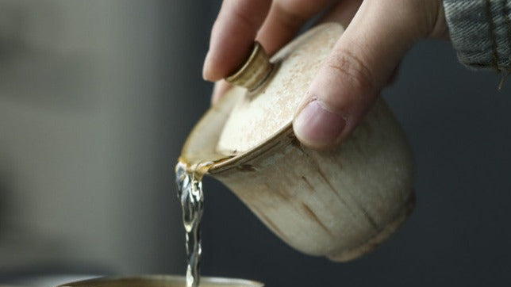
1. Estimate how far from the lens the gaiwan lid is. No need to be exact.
~23 in
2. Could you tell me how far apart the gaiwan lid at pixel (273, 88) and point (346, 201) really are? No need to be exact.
~2 in
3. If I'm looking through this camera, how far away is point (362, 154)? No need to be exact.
~23 in
